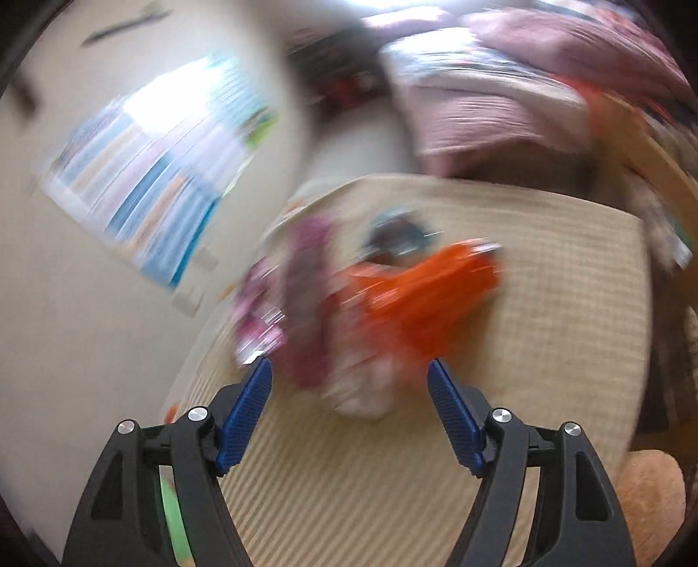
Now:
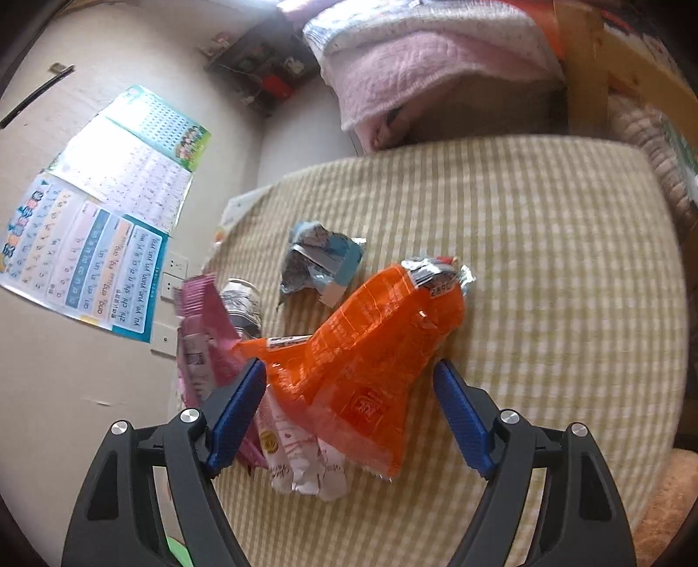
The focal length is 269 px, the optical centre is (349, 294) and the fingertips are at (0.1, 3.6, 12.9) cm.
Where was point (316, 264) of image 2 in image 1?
[398, 240]
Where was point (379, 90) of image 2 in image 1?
[458, 132]
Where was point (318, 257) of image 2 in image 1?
[400, 236]
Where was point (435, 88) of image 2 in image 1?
[502, 144]
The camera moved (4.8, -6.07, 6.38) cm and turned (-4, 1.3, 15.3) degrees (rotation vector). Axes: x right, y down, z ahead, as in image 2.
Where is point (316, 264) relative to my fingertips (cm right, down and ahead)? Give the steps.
In image 1: (398, 240)
Lens distortion: small
Corrected for the turn = (398, 240) rotated by (4, -1.3, -15.3) degrees = (374, 210)
Shift in x = 374 − 316 = 58 px
Pixels from centre = 374 − 349 = 25 px
Depth = (focal length × move right − pixels from centre × move ahead) / shift = (269 × 4.8 − 25 × 6.38) / 58 = (1291.2 − 159.5) / 58 = 1131.7 / 58 = 19.5 cm
Right of the camera = (x − centre x) × depth / focal length = (316 − 349) × 19.5 / 269 = -2.4 cm
Down from the camera = (y − centre y) × depth / focal length = (264 − 294) × 19.5 / 269 = -2.2 cm
From the fingertips = (right, down, depth) − fingertips = (-2.4, -2.2, 19.5) − (0.1, 3.6, 12.9) = (-2.5, -5.8, 6.6) cm
Between the fingers? no
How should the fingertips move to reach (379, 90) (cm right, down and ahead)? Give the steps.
In image 1: (458, 132)
Lens distortion: too large to triangulate
Estimated depth ≈ 21.4 cm
Right of the camera ≈ 3.0 cm
Down from the camera ≈ -20.8 cm
From the fingertips = (right, down, depth) − fingertips = (3.0, -20.8, 21.4) − (0.1, 3.6, 12.9) = (2.9, -24.4, 8.5) cm
Between the fingers? no
